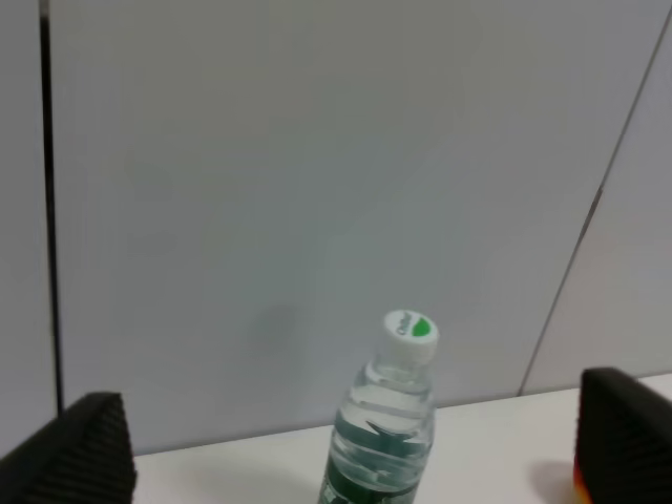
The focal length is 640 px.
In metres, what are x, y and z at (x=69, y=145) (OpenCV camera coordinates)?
(-0.138, -0.053, 0.336)

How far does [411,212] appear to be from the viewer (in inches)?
17.41

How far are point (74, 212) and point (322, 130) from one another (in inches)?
5.87

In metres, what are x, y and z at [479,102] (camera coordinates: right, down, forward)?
(0.095, -0.095, 0.420)

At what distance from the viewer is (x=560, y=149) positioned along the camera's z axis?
0.47 m

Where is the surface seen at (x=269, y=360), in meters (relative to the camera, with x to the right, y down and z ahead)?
(-0.047, 0.081, 0.457)

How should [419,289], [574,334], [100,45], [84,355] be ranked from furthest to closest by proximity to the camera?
[574,334] → [419,289] → [84,355] → [100,45]

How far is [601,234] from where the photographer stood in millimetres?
524

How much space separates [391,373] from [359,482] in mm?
64

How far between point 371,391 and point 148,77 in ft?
0.68

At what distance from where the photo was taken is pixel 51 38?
1.017ft

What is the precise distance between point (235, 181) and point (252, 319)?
0.341ft

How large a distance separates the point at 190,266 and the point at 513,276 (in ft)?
0.85

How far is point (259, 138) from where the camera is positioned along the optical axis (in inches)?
14.71

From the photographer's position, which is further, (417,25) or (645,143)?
(645,143)

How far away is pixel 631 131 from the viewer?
48.4cm

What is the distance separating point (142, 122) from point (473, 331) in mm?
312

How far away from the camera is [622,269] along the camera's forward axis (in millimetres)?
555

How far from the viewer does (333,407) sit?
505 mm

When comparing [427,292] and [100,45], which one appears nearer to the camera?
[100,45]

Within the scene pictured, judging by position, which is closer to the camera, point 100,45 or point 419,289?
point 100,45

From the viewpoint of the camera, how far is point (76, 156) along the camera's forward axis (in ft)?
1.11

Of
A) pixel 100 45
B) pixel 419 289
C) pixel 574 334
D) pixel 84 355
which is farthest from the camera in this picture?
pixel 574 334
